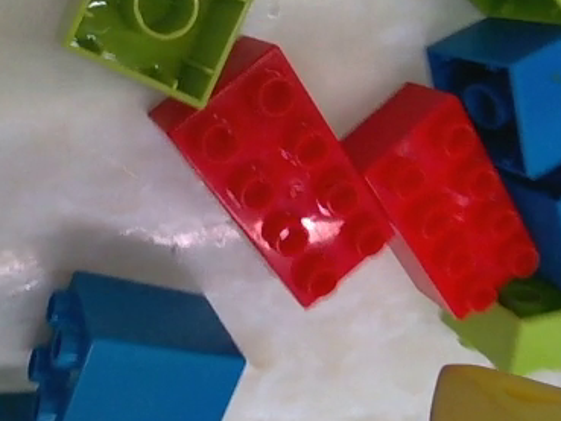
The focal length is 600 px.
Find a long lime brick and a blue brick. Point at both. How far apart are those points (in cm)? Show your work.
Long lime brick: pixel (535, 329), depth ≈ 16.9 cm
Blue brick: pixel (137, 373), depth ≈ 13.2 cm
Gap in the image plane ≈ 11.0 cm
Depth gap = 16.9 − 13.2 = 3.7 cm
Distance = √(gap in the image plane² + depth gap²) = √(11.0² + 3.7²) = 11.6 cm
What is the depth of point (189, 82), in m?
0.128
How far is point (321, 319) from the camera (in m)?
0.184
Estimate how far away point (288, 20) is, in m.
0.150
